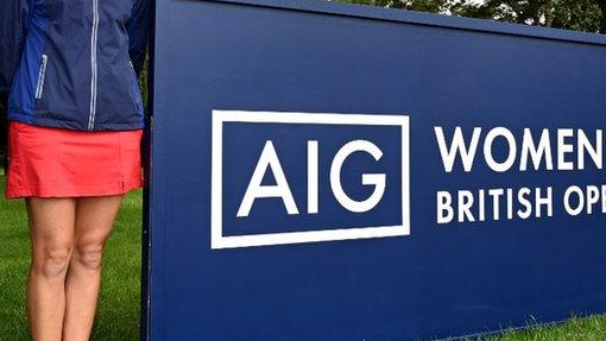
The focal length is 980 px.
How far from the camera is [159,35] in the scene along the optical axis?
3.60 meters

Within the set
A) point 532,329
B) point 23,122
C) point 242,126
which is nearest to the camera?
point 23,122

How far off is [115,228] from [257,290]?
6681mm

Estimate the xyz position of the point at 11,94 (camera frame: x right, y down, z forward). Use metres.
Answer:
(-1.00, -0.26, 3.37)

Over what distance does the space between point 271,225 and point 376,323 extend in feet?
2.43

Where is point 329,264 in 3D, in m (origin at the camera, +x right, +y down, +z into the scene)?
(0.11, 0.40, 4.21)

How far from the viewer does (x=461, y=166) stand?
186 inches

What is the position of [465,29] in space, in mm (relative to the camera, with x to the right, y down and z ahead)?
(793, -691, 4762)

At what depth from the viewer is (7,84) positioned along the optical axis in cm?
338

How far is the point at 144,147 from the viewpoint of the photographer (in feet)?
12.0

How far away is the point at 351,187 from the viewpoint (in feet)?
14.1

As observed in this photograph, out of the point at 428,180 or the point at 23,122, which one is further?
the point at 428,180

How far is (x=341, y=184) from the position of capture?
4.26m

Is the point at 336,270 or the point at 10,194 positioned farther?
the point at 336,270

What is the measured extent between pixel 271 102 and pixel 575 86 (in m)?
2.06

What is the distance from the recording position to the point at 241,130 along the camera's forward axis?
154 inches

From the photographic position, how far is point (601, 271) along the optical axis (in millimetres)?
5417

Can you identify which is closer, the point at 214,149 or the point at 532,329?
the point at 214,149

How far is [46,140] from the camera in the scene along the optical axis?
3.32 meters

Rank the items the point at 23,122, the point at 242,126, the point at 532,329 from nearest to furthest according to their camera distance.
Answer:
the point at 23,122 → the point at 242,126 → the point at 532,329

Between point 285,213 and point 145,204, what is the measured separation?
27.6 inches

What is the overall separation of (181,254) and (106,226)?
1.10ft

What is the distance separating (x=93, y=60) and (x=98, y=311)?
8.31 ft
